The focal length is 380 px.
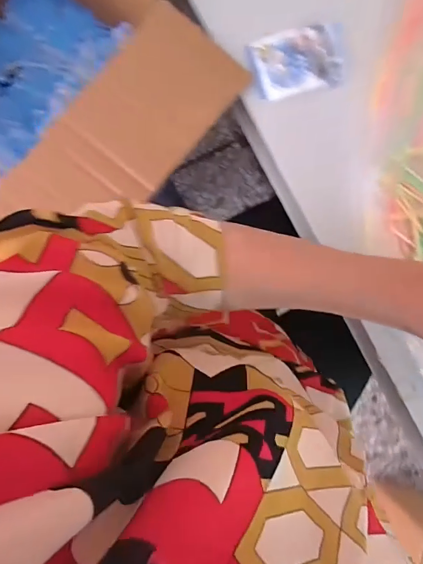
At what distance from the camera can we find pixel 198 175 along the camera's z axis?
42.14 inches

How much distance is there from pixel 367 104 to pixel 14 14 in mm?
514

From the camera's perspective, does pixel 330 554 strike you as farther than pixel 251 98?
No

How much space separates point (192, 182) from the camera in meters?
1.070

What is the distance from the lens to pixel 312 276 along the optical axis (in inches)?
9.21

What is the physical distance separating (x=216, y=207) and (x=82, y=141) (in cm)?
70.2

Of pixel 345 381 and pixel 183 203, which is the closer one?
pixel 345 381

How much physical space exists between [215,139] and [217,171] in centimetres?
8.4

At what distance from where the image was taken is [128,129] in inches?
15.36

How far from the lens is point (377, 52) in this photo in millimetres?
416

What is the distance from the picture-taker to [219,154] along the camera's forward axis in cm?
105.3

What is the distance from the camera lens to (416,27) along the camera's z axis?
421mm

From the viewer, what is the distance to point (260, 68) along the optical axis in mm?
411

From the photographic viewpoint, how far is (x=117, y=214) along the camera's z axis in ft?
0.750

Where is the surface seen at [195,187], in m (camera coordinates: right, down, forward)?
(-0.044, -0.263, 1.064)

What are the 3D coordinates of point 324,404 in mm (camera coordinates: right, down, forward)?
(99, 108, 335)

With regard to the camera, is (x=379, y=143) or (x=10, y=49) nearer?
(x=379, y=143)

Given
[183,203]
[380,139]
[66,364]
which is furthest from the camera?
[183,203]

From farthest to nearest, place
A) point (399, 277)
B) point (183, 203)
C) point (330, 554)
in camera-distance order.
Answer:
point (183, 203) → point (399, 277) → point (330, 554)

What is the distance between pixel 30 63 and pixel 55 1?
9.5 cm

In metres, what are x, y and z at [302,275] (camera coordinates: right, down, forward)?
(0.056, -0.004, 0.235)

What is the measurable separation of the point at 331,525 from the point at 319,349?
1.545ft

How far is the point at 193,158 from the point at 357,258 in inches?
37.09
